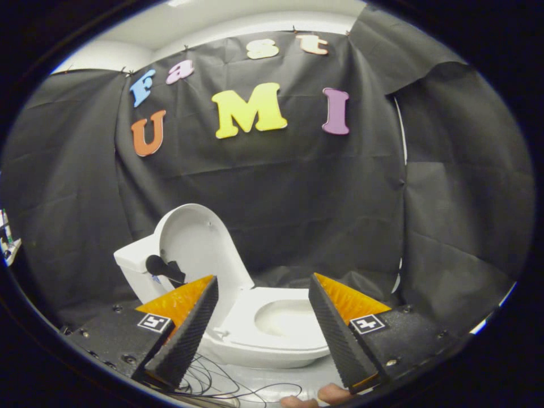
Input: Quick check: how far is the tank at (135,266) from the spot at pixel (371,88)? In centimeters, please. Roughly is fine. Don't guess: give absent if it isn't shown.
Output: It's about 121 centimetres.
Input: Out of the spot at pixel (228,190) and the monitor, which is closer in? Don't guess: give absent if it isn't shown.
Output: absent
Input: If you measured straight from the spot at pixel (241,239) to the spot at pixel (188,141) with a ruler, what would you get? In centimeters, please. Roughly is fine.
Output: Around 70 centimetres.
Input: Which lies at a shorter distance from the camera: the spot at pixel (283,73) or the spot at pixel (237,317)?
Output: Looks like the spot at pixel (237,317).
